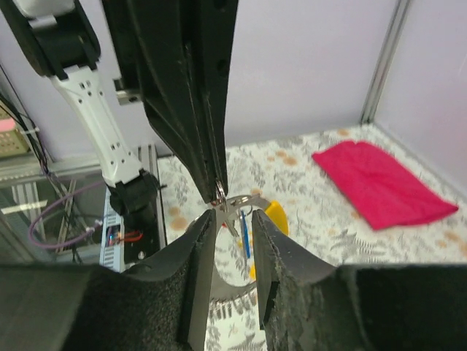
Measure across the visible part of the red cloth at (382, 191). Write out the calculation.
Physical size ≈ 29.5 cm
Opposite edges: (326, 149), (423, 223)
Size in the image = √((423 − 326)² + (223 − 149)²) = 122 px
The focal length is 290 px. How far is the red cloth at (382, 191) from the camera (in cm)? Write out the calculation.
Depth = focal length × physical size / size in the image = 290 × 29.5 / 122 = 70.1 cm
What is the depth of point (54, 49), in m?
0.389
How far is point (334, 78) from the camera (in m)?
0.878
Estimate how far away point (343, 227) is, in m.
0.621
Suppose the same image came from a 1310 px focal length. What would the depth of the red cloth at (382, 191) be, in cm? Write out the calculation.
Depth = focal length × physical size / size in the image = 1310 × 29.5 / 122 = 316.8 cm
